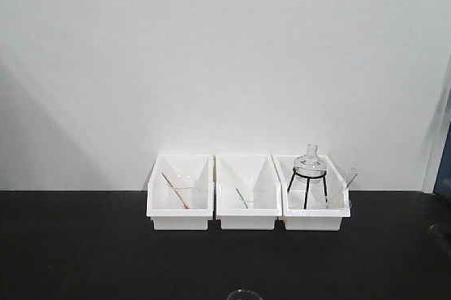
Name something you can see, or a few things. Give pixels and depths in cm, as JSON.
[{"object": "round glass flask", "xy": [311, 168], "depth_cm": 96.7}, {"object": "small glass beaker in bin", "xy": [184, 182], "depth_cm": 111.5}, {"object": "black wire tripod stand", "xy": [323, 176], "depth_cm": 105.0}]
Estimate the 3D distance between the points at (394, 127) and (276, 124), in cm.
32.5
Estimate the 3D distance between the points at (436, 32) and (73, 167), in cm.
101.2
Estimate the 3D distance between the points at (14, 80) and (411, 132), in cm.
106.7
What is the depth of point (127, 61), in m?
1.01
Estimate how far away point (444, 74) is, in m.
1.02
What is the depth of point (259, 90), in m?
1.04
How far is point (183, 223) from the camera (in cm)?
95.0
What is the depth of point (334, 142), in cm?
109.5
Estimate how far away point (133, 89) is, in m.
1.03
